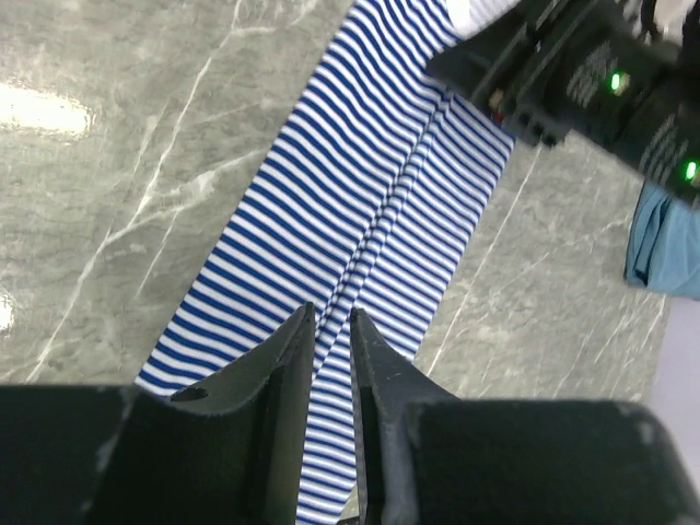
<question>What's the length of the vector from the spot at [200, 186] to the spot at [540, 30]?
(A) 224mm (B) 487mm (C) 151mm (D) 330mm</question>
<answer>(A)</answer>
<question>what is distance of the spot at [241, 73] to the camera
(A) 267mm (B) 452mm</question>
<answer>(A)</answer>
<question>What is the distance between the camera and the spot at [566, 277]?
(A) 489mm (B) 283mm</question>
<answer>(A)</answer>
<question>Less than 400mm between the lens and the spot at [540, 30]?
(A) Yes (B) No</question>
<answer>(A)</answer>
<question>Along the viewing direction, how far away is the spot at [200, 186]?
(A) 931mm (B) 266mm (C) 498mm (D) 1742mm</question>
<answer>(B)</answer>
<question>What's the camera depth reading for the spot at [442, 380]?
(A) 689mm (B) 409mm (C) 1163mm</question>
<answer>(B)</answer>
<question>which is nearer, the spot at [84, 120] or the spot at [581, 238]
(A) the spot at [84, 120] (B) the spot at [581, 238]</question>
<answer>(A)</answer>
